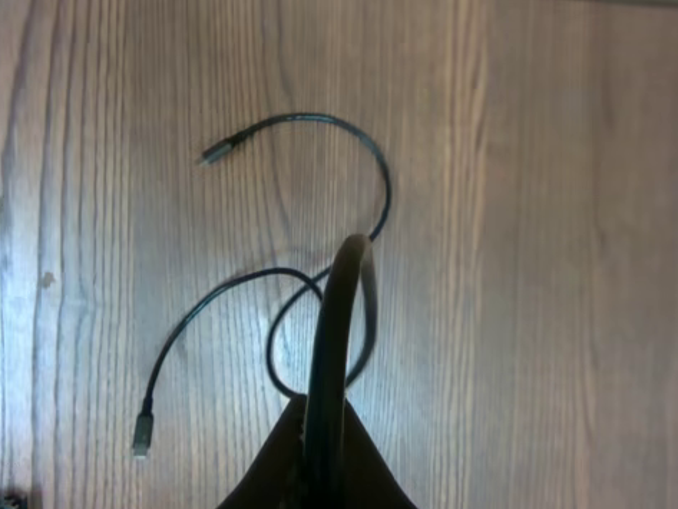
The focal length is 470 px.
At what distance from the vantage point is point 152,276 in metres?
0.358

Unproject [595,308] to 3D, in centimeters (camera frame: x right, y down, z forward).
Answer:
(23.5, 5.0, 43.0)

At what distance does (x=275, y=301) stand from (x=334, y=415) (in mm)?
308

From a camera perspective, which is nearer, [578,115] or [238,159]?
[238,159]

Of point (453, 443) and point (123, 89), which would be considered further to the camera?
point (453, 443)

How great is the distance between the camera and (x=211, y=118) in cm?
35.6

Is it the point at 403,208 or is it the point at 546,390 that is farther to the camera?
the point at 546,390

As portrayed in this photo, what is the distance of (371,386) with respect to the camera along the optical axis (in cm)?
39.7

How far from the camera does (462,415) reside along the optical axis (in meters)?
0.415

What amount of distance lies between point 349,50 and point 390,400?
292 millimetres

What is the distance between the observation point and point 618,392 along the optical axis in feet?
1.450

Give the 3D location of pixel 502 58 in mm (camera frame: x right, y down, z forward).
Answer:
(137, -165, 394)

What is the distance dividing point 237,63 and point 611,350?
0.415 meters

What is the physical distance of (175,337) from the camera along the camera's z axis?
14.31 inches

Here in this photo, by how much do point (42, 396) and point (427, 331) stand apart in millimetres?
313

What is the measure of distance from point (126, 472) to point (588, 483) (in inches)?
16.46

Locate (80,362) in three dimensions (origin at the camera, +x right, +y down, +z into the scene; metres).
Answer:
(-0.200, 0.083, 0.354)

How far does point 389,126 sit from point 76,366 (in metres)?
0.311

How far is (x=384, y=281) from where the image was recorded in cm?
39.2

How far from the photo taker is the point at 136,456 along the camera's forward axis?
367 millimetres

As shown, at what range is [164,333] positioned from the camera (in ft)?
1.190
